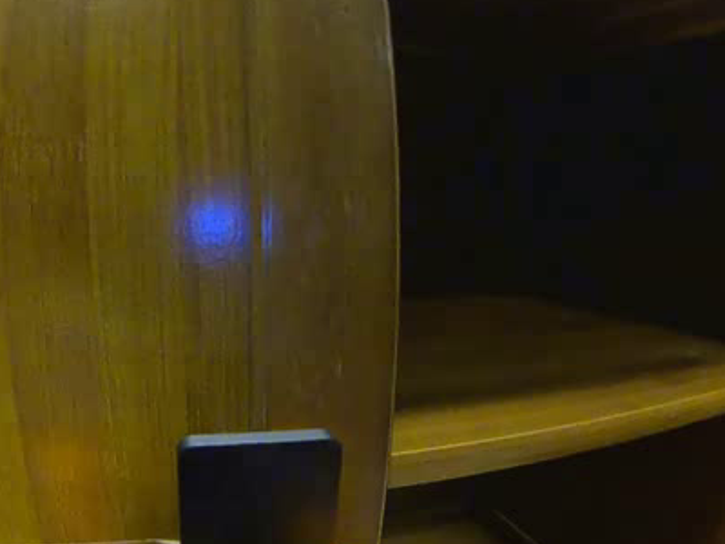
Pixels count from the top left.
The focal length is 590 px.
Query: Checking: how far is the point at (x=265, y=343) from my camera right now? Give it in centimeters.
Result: The point at (x=265, y=343) sits about 12.6 cm away.
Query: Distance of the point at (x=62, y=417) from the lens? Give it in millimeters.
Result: I'd estimate 110 mm.
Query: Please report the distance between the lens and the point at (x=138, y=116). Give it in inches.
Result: It's 4.3 in away.
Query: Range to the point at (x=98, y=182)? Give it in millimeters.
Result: That's 107 mm.
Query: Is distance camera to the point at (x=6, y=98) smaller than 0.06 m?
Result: No
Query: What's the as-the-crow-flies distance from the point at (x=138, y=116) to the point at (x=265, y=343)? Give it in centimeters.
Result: Around 6.2 cm.
